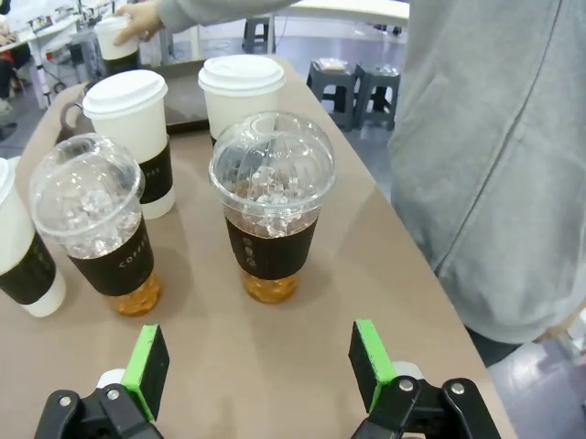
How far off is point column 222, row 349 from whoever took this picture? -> 11.1 inches
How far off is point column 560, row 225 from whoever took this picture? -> 9.9 inches
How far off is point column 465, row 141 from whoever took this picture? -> 12.3 inches
